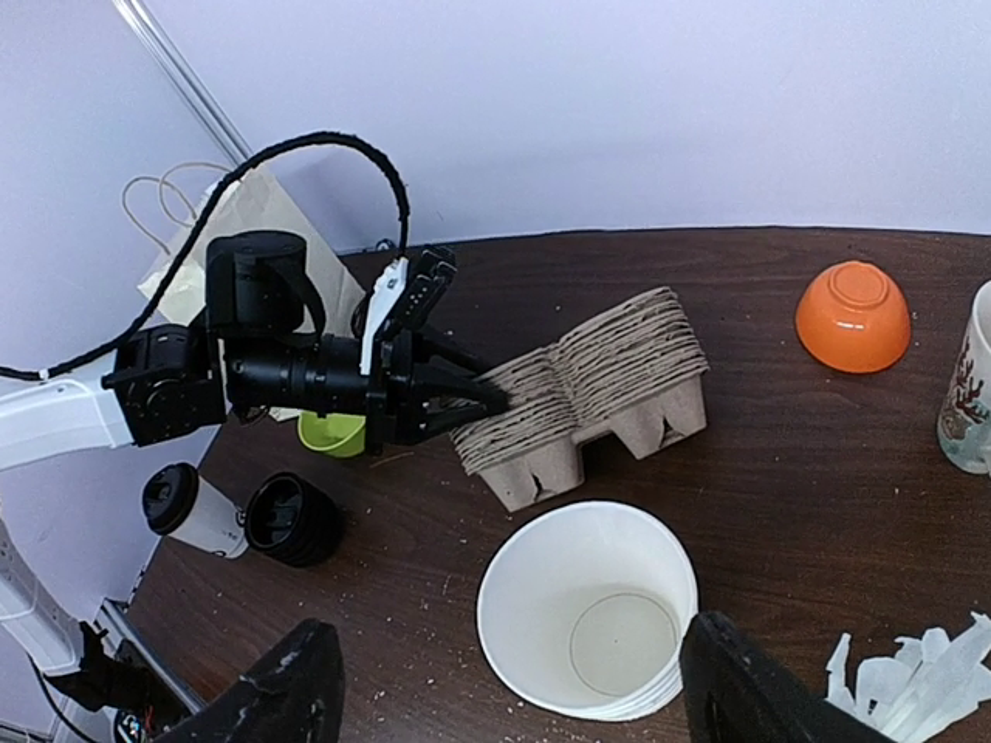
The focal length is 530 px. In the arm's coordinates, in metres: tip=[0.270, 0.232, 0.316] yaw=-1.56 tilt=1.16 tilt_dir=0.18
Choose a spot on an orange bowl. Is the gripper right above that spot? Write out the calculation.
Orange bowl: pixel (852, 318)
Going straight down, the gripper lands at: (674, 708)
Gap right in the picture ≈ 0.218 m
Gap up in the picture ≈ 0.262 m
Picture right, in the arm's axes = (cos(yaw), sin(yaw)) = (cos(-1.56), sin(-1.56)) = (0.011, -1.000)
Picture up, in the arm's axes = (-sin(yaw), cos(yaw)) = (1.000, 0.011)
Move = gap right × picture right + gap up × picture up = 0.218 × (0.011, -1.000) + 0.262 × (1.000, 0.011) = (0.264, -0.215) m
Target = tip + move = (0.270, 0.232) + (0.264, -0.215) = (0.534, 0.017) m
Distance to move = √(0.264² + (-0.215)²) = 0.340 m
Lined up (within 0.02 m)? 0.340 ≥ 0.02, so no
